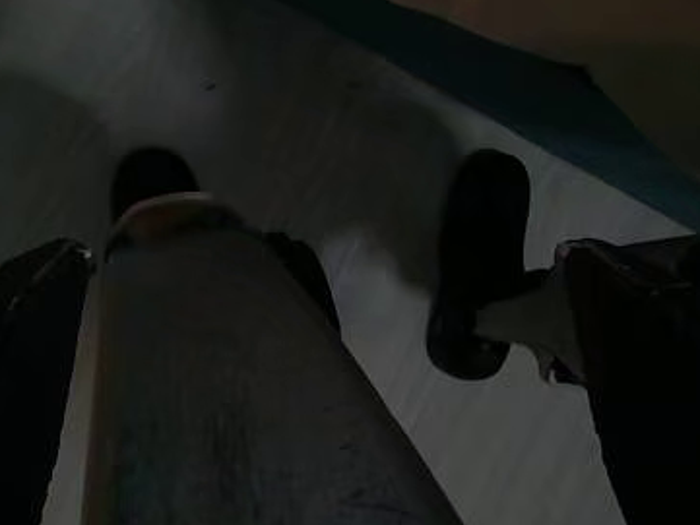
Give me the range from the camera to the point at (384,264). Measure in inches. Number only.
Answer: 24.4
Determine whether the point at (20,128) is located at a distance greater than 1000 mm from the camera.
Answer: No.
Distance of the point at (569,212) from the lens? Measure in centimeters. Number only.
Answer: 65.2
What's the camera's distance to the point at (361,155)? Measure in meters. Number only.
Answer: 0.602
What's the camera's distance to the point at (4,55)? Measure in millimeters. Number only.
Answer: 532
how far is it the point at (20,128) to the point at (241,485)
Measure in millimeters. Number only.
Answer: 483
